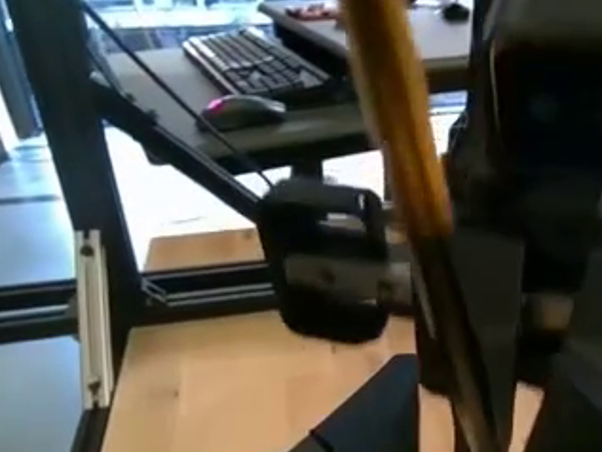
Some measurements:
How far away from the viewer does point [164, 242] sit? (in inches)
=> 30.6
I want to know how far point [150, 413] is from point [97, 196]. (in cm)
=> 18.9
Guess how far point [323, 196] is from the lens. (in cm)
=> 18.3
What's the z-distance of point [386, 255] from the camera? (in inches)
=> 7.5
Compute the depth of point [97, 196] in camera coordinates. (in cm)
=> 57.2
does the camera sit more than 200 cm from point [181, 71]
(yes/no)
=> no
